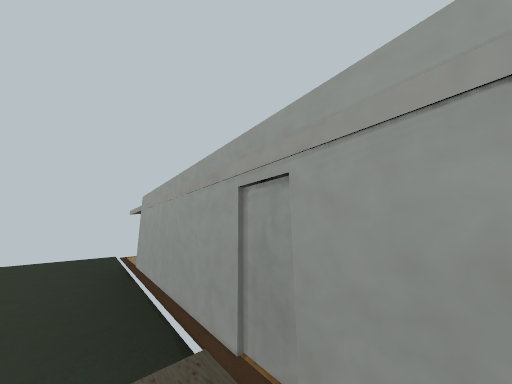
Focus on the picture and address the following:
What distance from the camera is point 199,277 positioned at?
3.024 m

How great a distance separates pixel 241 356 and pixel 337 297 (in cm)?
154.3

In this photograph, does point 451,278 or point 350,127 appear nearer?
point 451,278

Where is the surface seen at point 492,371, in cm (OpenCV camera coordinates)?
(104.7, 79.4, 82.1)

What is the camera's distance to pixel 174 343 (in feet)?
10.166

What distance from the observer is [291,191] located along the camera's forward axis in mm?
1784

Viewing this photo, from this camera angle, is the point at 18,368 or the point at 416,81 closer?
the point at 416,81

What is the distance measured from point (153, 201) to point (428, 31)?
6.621m

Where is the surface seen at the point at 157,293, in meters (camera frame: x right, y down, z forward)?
(-2.221, 2.288, 4.182)

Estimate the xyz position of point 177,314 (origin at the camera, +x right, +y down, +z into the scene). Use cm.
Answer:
(-133.8, 208.8, 316.3)

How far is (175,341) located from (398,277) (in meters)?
3.638

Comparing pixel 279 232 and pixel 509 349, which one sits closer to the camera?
pixel 509 349

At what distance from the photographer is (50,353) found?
9.472 ft

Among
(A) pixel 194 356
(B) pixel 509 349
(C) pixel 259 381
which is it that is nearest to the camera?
(B) pixel 509 349

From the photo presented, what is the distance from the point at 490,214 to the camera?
87.3 cm

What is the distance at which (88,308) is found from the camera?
176.92 inches

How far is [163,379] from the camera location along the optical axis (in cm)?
182.1

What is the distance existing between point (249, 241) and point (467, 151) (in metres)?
1.965

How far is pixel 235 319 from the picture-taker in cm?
221.0

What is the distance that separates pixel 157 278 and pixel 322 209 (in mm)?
4937

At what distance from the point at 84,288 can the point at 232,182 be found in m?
7.025

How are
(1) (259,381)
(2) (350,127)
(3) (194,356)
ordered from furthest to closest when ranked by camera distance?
(3) (194,356), (1) (259,381), (2) (350,127)

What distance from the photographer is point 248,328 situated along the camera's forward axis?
2145 millimetres
